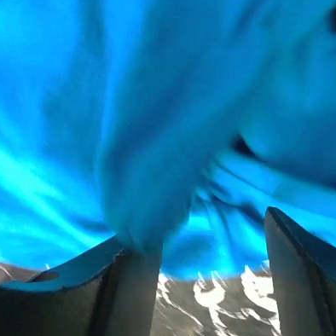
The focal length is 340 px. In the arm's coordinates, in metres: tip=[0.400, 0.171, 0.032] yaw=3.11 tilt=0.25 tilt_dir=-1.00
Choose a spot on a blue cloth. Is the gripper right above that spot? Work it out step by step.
Blue cloth: pixel (198, 91)
Going straight down, the gripper lands at: (213, 215)
Gap right in the picture ≈ -0.002 m
Gap up in the picture ≈ 0.064 m
Picture right, in the arm's axes = (cos(yaw), sin(yaw)) = (cos(3.11), sin(3.11)) = (-1.000, 0.032)
Picture up, in the arm's axes = (-sin(yaw), cos(yaw)) = (-0.032, -1.000)
Move = gap right × picture right + gap up × picture up = -0.002 × (-1.000, 0.032) + 0.064 × (-0.032, -1.000) = (0.000, -0.064) m
Target = tip + move = (0.400, 0.171) + (0.000, -0.064) = (0.400, 0.107) m
Distance to move = √(0.000² + (-0.064)²) = 0.064 m
Lined up (within 0.02 m)? 0.064 ≥ 0.02, so no
